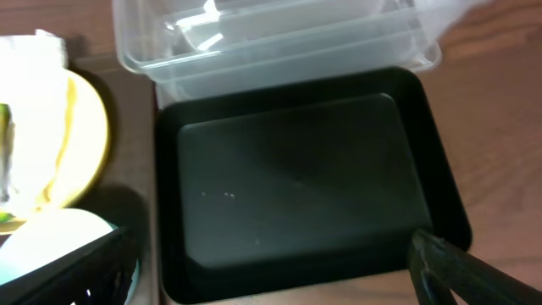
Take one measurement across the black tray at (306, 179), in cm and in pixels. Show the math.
Physical span ≈ 27.0 cm
Opposite edges: (159, 208), (445, 160)
Apparent span = √((445 − 159)² + (208 − 160)²) = 290 px
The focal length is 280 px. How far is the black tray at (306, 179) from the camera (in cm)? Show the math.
Depth = focal length × physical span / apparent span = 280 × 27.0 / 290 = 26.1 cm
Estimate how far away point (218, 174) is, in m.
0.294
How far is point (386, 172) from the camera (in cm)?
28.8
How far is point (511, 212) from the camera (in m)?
0.276
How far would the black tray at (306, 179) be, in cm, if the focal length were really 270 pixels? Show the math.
Depth = focal length × physical span / apparent span = 270 × 27.0 / 290 = 25.1 cm
